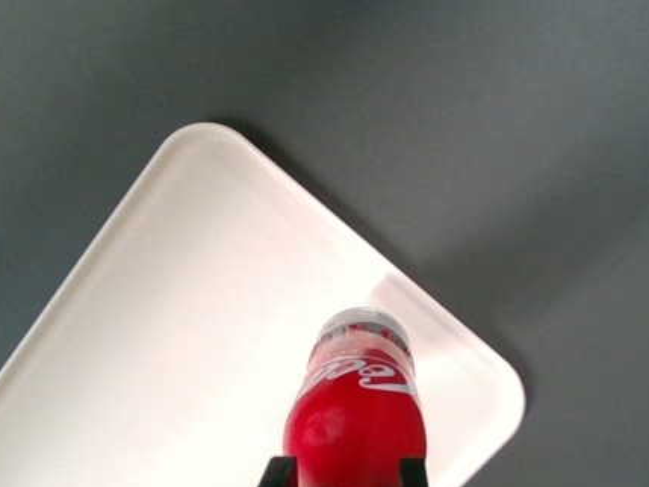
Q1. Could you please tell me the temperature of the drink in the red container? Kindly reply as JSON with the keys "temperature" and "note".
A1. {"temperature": null, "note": "The temperature can't be told from a photo."}

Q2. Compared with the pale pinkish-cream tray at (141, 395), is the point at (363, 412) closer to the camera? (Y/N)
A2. Y

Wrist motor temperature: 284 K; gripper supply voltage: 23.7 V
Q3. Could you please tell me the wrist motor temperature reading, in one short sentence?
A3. The wrist motor temperature reading is 284 K.

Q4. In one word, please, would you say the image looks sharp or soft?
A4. Soft

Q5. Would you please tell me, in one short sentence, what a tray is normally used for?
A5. A tray is normally used for holding or carrying items.

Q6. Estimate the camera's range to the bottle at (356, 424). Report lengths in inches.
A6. 6 inches

